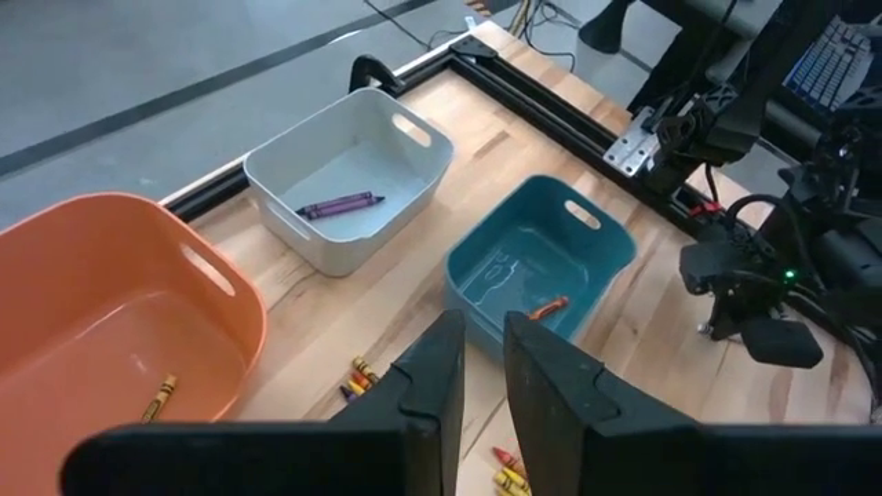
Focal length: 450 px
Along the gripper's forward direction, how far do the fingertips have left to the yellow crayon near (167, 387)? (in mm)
205 mm

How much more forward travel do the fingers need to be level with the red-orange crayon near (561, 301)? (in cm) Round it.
36 cm

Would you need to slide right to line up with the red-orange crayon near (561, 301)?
yes

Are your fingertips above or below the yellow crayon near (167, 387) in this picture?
above

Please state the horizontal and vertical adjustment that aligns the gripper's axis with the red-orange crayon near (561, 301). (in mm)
120 mm to the right, then 168 mm down

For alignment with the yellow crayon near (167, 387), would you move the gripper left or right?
left

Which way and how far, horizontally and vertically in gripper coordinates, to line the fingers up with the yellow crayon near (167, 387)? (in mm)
238 mm to the left, then 173 mm down

